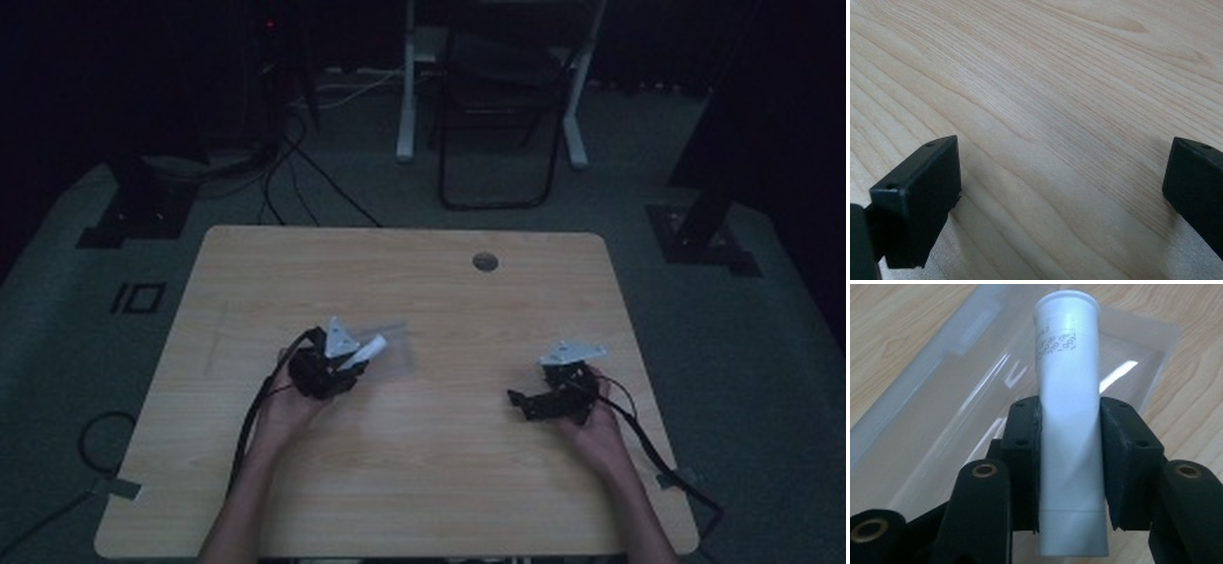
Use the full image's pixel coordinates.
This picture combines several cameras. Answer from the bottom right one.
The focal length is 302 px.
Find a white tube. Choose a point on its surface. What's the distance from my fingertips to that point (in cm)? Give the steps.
Where the fingertips would meet: at (1067, 430), depth ≈ 11.2 cm
White tube: at (1067, 385), depth ≈ 9.7 cm
Forward = object depth - fingertip depth = 9.7 - 11.2 = -1.5 cm
Right of the fingertips ≈ -0.2 cm
Down from the fingertips ≈ -1.6 cm
Straight-line distance = √(forward² + right² + down²) = √((-1.5)² + (-0.2)² + (-1.6)²) = 2.2 cm
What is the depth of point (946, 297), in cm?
21.6
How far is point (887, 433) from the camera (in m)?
0.075
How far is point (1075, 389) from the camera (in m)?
0.096
